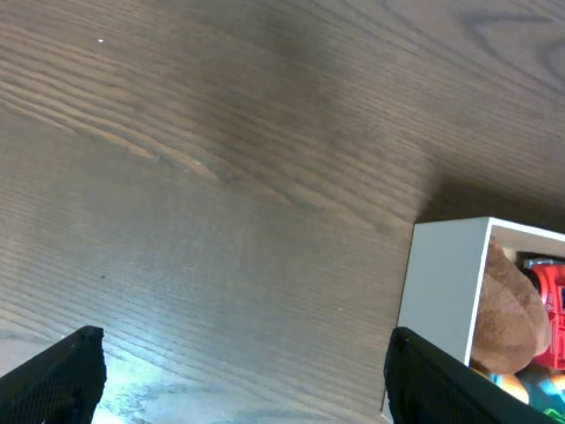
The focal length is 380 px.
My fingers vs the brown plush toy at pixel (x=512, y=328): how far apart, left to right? Right by 207 millimetres
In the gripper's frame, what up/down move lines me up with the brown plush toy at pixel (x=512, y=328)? Down by 133 millimetres
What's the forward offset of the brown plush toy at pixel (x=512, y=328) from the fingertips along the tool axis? About 149 millimetres
